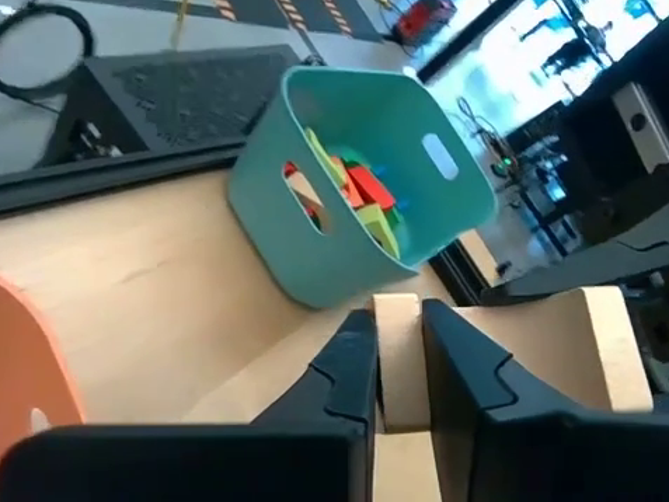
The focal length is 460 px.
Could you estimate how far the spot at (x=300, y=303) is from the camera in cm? 40 cm.
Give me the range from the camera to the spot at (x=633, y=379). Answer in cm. 10 cm.
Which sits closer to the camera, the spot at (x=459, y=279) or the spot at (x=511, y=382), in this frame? The spot at (x=511, y=382).
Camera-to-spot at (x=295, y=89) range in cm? 40 cm.
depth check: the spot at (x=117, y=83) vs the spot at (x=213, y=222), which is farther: The spot at (x=117, y=83).
